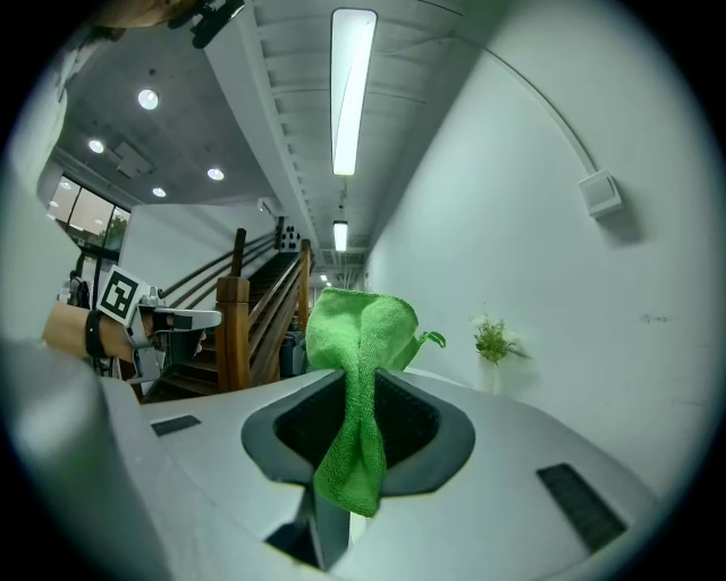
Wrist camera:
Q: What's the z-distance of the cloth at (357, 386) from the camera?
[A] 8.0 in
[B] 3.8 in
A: B
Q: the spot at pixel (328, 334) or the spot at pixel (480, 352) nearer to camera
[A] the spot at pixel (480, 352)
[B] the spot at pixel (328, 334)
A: B
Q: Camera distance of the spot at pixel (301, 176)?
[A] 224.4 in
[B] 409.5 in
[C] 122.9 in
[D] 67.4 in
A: D
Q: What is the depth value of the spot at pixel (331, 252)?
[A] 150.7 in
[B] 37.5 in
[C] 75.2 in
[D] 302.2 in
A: A
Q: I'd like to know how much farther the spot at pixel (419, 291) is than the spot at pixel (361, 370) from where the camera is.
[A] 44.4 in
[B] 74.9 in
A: A
